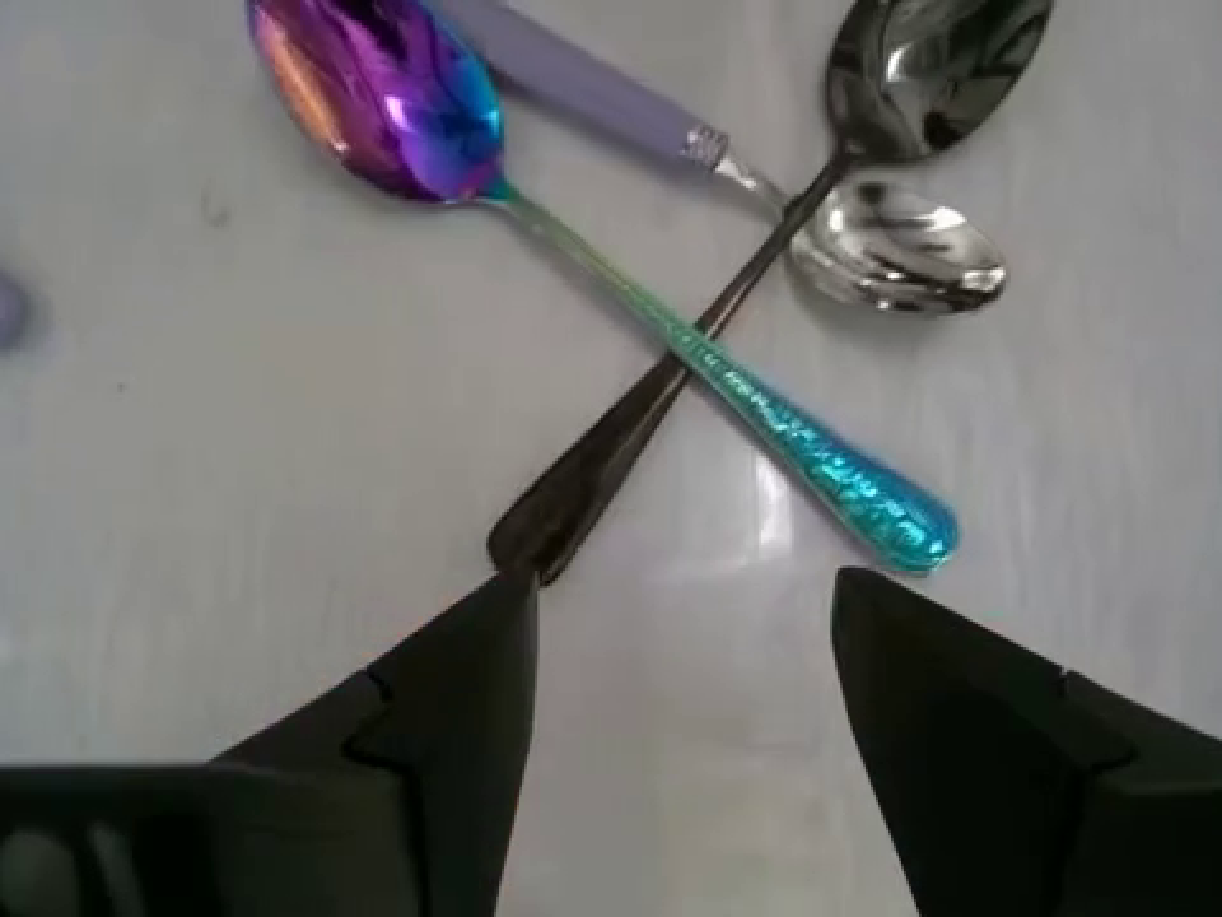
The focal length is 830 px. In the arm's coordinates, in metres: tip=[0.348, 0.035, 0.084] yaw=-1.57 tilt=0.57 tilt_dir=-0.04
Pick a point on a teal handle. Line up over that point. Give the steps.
Teal handle: pixel (635, 296)
Going straight down, the gripper lands at: (653, 619)
Gap right in the image ≈ -0.004 m
Gap up in the image ≈ 0.075 m
Image right, in the arm's axes = (cos(yaw), sin(yaw)) = (cos(-1.57), sin(-1.57)) = (0.001, -1.000)
Image up, in the arm's axes = (-sin(yaw), cos(yaw)) = (1.000, 0.001)
Move = gap right × image right + gap up × image up = -0.004 × (0.001, -1.000) + 0.075 × (1.000, 0.001) = (0.075, 0.004) m
Goal = tip + move = (0.348, 0.035) + (0.075, 0.004) = (0.423, 0.039) m
Length of the move = √(0.075² + 0.004²) = 0.075 m
Already lined up (within 0.02 m)? 0.075 ≥ 0.02, so no
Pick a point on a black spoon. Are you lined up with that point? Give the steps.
Black spoon: pixel (808, 207)
Going straight down, the gripper lands at: (653, 619)
Gap right in the image ≈ 0.039 m
Gap up in the image ≈ 0.100 m
Image right, in the arm's axes = (cos(yaw), sin(yaw)) = (cos(-1.57), sin(-1.57)) = (0.001, -1.000)
Image up, in the arm's axes = (-sin(yaw), cos(yaw)) = (1.000, 0.001)
Move = gap right × image right + gap up × image up = 0.039 × (0.001, -1.000) + 0.100 × (1.000, 0.001) = (0.100, -0.039) m
Goal = tip + move = (0.348, 0.035) + (0.100, -0.039) = (0.448, -0.004) m
Length of the move = √(0.100² + (-0.039)²) = 0.107 m
Lined up (within 0.02 m)? 0.107 ≥ 0.02, so no
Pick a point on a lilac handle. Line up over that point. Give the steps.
Lilac handle: pixel (607, 87)
Going straight down, the gripper lands at: (653, 619)
Gap right in the image ≈ -0.011 m
Gap up in the image ≈ 0.131 m
Image right, in the arm's axes = (cos(yaw), sin(yaw)) = (cos(-1.57), sin(-1.57)) = (0.001, -1.000)
Image up, in the arm's axes = (-sin(yaw), cos(yaw)) = (1.000, 0.001)
Move = gap right × image right + gap up × image up = -0.011 × (0.001, -1.000) + 0.131 × (1.000, 0.001) = (0.131, 0.011) m
Goal = tip + move = (0.348, 0.035) + (0.131, 0.011) = (0.479, 0.046) m
Length of the move = √(0.131² + 0.011²) = 0.131 m
Already lined up (within 0.02 m)? 0.131 ≥ 0.02, so no
